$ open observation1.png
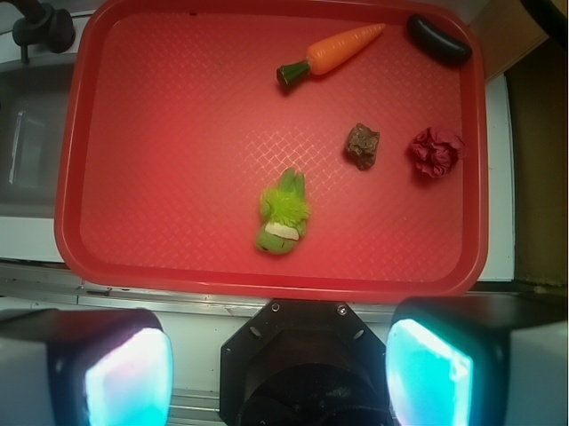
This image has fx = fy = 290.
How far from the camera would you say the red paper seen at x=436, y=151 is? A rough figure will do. About 26 cm.
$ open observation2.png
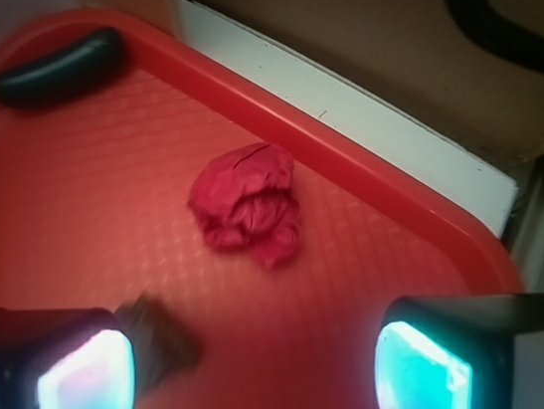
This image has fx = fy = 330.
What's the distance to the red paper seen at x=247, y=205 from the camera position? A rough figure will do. About 13 cm.
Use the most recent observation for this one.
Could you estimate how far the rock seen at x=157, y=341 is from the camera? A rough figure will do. About 13 cm.
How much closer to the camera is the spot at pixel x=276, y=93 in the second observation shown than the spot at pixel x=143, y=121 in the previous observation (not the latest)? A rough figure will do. 10 cm.
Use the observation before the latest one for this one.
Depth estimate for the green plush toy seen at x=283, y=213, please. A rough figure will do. About 25 cm.
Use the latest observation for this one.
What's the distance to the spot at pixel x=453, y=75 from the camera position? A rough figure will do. About 17 cm.
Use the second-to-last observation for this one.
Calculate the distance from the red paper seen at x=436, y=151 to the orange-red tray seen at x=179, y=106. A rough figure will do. About 25 cm.
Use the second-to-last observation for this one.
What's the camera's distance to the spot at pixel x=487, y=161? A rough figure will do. About 27 cm.
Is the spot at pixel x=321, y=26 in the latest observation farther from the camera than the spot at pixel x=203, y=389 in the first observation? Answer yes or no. No.
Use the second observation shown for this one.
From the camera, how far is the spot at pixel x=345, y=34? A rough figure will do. About 17 cm.
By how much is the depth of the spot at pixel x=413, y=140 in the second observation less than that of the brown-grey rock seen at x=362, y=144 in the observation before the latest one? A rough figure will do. 8 cm.
